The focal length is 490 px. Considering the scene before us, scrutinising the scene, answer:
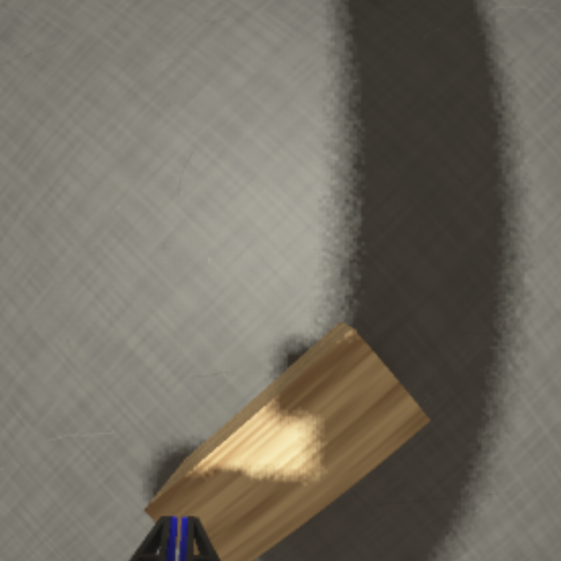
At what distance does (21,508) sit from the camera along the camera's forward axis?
0.873 ft

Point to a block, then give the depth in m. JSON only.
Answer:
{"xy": [292, 449], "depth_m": 0.185}

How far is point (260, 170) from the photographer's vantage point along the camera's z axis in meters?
0.267

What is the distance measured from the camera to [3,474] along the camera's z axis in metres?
0.268

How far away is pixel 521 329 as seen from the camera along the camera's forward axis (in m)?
0.255

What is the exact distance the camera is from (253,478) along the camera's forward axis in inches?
7.28

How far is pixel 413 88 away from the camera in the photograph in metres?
0.265

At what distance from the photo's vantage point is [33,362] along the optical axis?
0.886ft

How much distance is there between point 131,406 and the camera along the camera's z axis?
0.265m
